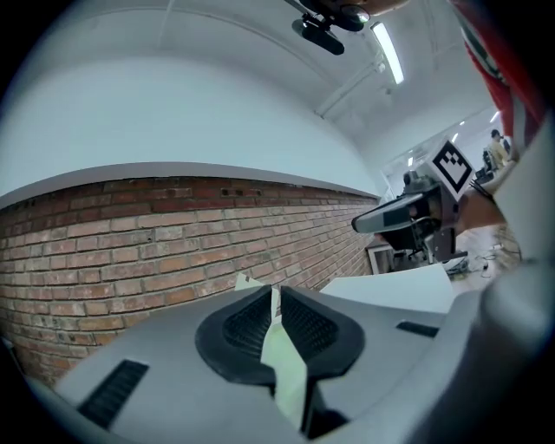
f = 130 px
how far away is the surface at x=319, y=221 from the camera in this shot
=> 98.0 centimetres
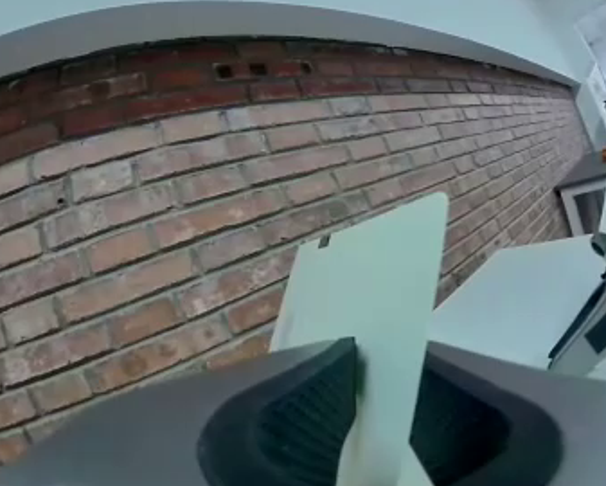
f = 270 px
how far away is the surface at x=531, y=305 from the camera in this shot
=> 37.8 centimetres
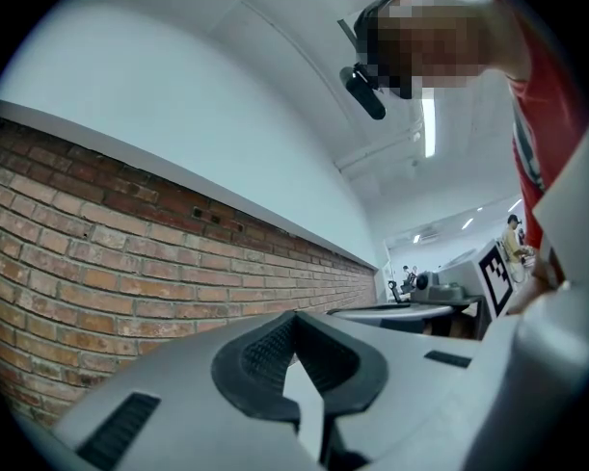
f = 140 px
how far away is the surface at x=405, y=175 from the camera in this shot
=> 270.3 centimetres
